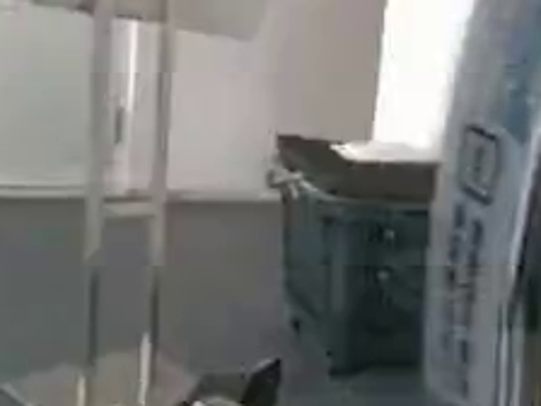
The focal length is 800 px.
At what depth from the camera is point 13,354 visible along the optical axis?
1.639 meters

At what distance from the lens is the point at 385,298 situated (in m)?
1.373

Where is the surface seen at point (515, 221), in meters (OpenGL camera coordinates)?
(0.079, -0.006, -0.249)

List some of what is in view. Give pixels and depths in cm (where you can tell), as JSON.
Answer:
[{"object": "stand", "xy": [138, 90]}, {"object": "dark crate", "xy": [358, 269], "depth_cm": 135.6}]

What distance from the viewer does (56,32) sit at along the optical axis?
2.934 m

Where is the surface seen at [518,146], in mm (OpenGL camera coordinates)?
(80, 18, -249)

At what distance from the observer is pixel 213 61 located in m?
2.873

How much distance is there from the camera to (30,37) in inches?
115.09

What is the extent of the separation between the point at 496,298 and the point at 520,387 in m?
0.030

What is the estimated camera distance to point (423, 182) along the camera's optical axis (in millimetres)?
1421

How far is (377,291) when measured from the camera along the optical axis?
136.8cm

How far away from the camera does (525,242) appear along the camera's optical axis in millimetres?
248

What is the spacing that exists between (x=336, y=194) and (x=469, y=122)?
1.084 meters
